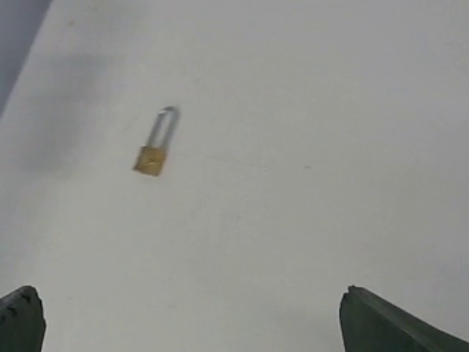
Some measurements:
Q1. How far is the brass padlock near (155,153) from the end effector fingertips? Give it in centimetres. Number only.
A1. 39.6

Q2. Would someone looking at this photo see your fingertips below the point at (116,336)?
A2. no

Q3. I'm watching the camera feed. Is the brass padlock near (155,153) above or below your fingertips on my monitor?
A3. above

